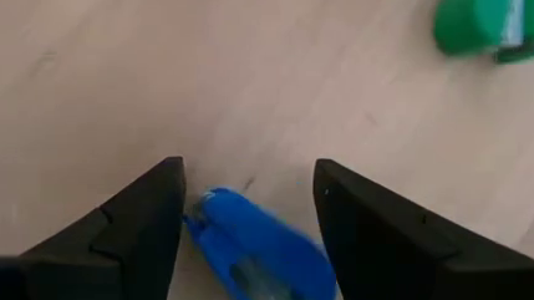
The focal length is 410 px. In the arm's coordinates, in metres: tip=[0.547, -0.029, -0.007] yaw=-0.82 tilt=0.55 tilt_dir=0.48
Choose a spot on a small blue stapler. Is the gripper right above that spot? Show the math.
Small blue stapler: pixel (270, 265)
Going straight down, the gripper lands at: (250, 177)
Error right in the picture ≈ 0.003 m
Error up in the picture ≈ -0.022 m
Picture right, in the arm's axes = (cos(yaw), sin(yaw)) = (cos(-0.82), sin(-0.82)) = (0.682, -0.731)
Picture up, in the arm's axes = (-sin(yaw), cos(yaw)) = (0.731, 0.682)
Move = error right × picture right + error up × picture up = 0.003 × (0.682, -0.731) + (-0.022) × (0.731, 0.682) = (-0.014, -0.017) m
Goal = tip + move = (0.547, -0.029) + (-0.014, -0.017) = (0.533, -0.046) m
Distance to move = √((-0.014)² + (-0.017)²) = 0.022 m
Lined up (within 0.02 m)? 0.022 ≥ 0.02, so no
